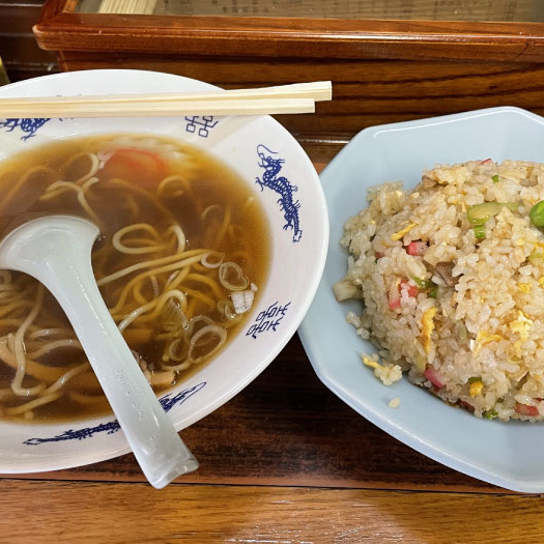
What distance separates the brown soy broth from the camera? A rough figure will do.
0.40 m

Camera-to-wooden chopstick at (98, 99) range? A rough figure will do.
0.40 m

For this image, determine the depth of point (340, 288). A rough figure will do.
0.38 m

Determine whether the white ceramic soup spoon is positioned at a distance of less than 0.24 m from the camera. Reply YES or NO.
NO

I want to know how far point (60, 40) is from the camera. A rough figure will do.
0.43 m

